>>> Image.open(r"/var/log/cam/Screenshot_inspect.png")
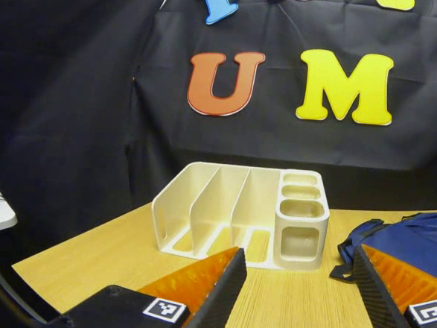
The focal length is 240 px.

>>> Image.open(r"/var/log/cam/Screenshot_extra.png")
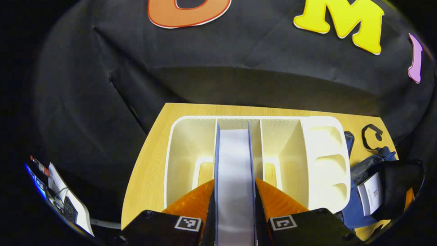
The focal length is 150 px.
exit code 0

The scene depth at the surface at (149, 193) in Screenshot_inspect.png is 102.3 cm.
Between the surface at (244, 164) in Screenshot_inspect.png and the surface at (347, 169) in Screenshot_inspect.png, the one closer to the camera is the surface at (347, 169) in Screenshot_inspect.png.
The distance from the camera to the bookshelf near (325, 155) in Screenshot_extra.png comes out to 20.1 cm.
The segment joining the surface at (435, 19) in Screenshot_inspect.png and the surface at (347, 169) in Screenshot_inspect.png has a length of 80.3 cm.
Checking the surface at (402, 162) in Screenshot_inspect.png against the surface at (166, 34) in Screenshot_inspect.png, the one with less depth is the surface at (402, 162) in Screenshot_inspect.png.
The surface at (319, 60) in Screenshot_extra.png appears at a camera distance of 30.0 cm.
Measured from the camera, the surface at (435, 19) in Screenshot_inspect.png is 44.6 cm away.
